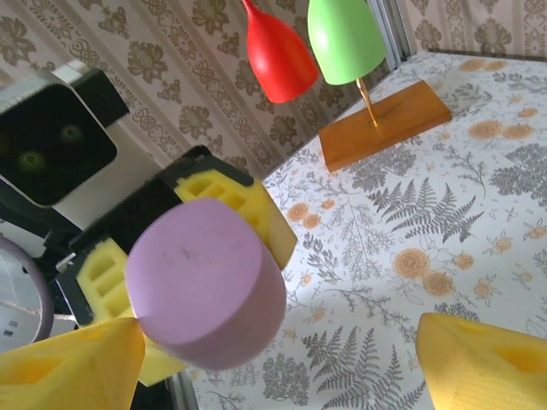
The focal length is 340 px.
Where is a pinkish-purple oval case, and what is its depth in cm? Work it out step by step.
Position in the image: (206, 285)
Endpoints: (153, 340), (257, 236)
Span in pixels = sqrt((257 - 153)**2 + (340 - 236)**2) = 147 px
Real span ~ 3.8 cm
Depth = focal length * real span / span in pixels = 340 * 3.8 / 147 = 8.8 cm
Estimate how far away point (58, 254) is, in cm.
25.0
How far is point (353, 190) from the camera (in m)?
0.536
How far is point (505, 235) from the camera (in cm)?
36.8
